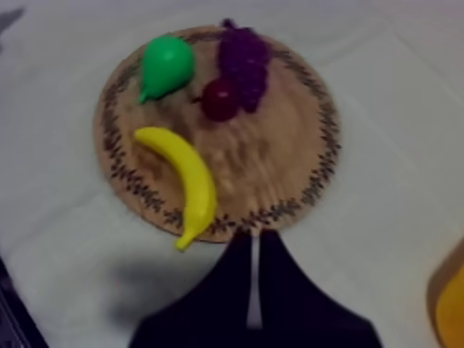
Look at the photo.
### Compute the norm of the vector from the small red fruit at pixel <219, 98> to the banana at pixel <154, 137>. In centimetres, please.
About 8.5 centimetres, straight-line.

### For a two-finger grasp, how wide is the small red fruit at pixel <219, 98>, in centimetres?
I'd estimate 4.3 centimetres.

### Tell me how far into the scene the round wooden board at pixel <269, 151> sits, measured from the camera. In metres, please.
The round wooden board at pixel <269, 151> sits about 0.428 metres away.

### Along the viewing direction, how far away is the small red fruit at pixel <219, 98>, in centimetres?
The camera is 40.0 centimetres from the small red fruit at pixel <219, 98>.

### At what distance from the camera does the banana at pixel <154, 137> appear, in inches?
Looks like 14.8 inches.

